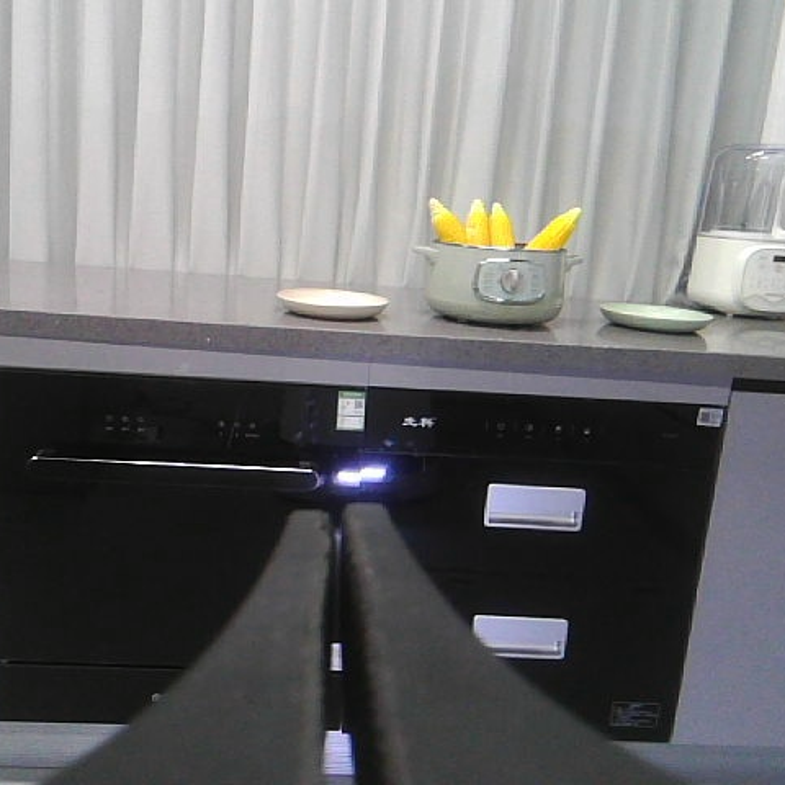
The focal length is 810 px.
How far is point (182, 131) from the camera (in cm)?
178.1
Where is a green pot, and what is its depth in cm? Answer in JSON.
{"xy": [497, 290], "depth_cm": 131.6}
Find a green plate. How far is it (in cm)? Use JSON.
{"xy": [658, 319], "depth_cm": 141.1}
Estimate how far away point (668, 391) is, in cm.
129.1
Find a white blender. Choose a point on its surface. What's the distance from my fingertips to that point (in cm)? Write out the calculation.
Where the fingertips would meet: at (337, 562), depth ≈ 12.0 cm
White blender: at (756, 229), depth ≈ 172.6 cm
Ahead = object depth - fingertip depth = 172.6 - 12.0 = 160.6 cm
Right of the fingertips ≈ 88.6 cm
Down from the fingertips ≈ -30.5 cm
Distance = √(ahead² + right² + down²) = √(160.6² + 88.6² + (-30.5)²) = 185.9 cm
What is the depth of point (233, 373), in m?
1.242
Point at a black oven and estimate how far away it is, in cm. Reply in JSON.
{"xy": [157, 558], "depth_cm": 129.2}
